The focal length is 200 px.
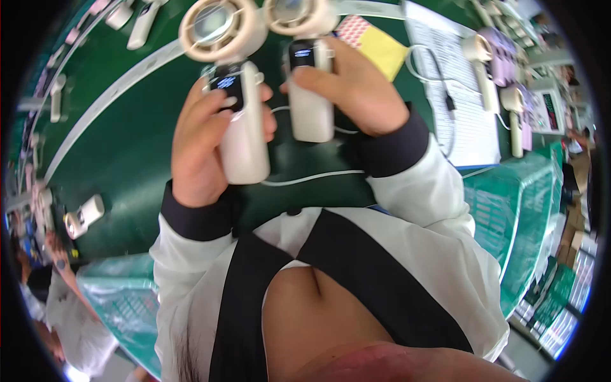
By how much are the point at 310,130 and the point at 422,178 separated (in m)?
0.130

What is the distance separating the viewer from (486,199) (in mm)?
335

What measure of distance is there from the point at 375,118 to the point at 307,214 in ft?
0.441

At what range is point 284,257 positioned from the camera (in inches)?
6.94

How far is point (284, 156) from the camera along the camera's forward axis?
302 mm

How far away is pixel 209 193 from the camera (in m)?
0.162

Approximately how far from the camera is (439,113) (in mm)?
238

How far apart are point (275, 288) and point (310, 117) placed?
0.555ft

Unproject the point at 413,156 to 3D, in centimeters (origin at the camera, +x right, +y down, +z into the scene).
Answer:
(11.0, -3.7, 17.2)

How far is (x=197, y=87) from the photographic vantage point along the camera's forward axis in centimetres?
12.5

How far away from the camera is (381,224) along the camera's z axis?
0.661 ft

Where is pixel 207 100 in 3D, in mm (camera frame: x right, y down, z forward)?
(-65, -63, 109)

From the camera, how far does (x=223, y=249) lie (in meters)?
0.223

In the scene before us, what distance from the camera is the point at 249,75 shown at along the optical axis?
0.120 meters

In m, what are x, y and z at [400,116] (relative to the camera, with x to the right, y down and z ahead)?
(0.085, -0.068, 0.148)

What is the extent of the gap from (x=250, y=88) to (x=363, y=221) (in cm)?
17.0
